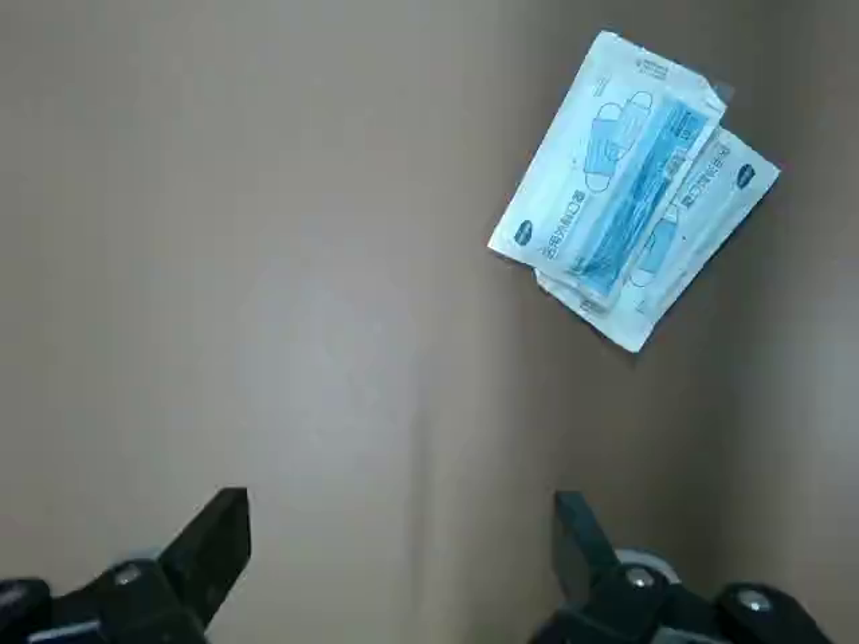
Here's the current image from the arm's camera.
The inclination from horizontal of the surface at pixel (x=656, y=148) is 6°.
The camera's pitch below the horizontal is 81°.
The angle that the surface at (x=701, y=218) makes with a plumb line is 81°.
